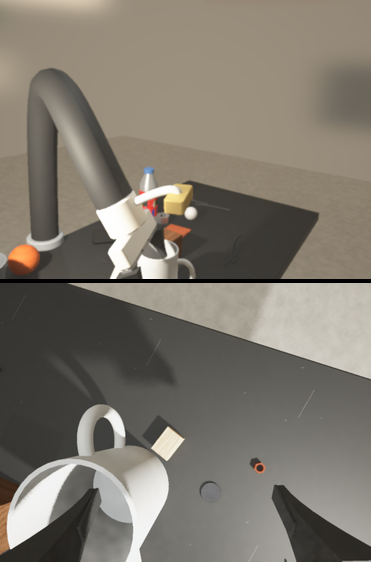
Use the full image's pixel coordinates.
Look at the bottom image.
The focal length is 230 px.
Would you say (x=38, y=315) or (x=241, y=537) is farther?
(x=38, y=315)

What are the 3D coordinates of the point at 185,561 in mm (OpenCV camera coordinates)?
(0, 139, 233)

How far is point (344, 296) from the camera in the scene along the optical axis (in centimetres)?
109.4

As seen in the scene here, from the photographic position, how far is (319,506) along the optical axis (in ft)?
0.732

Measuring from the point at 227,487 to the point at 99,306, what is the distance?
232 mm

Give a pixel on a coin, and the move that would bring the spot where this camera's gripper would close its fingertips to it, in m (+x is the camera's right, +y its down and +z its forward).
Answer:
(210, 492), offset (0.024, 0.026, 0.088)

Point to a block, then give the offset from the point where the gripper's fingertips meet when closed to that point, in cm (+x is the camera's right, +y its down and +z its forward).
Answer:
[167,443], offset (-1.8, -2.3, 8.2)

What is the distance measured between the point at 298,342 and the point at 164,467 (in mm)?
1118

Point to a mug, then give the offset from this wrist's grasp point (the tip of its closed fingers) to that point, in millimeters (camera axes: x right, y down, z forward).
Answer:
(75, 480), offset (-97, 7, 61)

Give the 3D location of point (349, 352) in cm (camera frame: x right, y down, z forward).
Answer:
(76.8, -32.7, 108.6)

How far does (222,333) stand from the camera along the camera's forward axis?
236mm

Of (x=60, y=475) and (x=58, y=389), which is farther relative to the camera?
(x=58, y=389)

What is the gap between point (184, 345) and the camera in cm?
23.9

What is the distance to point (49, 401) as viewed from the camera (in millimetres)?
251

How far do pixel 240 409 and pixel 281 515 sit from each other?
0.398 ft

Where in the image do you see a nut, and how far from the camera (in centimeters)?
[262, 469], 22.5 centimeters

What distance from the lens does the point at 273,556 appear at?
0.226 m

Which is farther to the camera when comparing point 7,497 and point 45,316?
point 45,316

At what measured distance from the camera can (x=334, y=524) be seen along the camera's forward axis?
0.727ft

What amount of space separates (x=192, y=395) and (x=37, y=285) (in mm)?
211

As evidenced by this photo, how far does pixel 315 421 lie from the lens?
0.739ft
